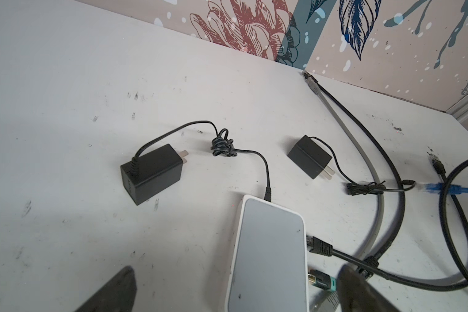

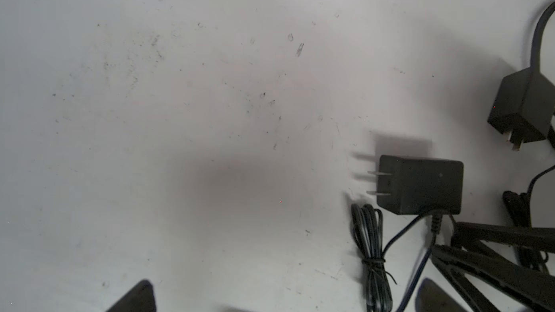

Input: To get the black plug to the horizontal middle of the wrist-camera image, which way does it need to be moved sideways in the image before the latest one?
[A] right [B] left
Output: [A] right
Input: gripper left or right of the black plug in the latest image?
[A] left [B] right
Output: [A] left
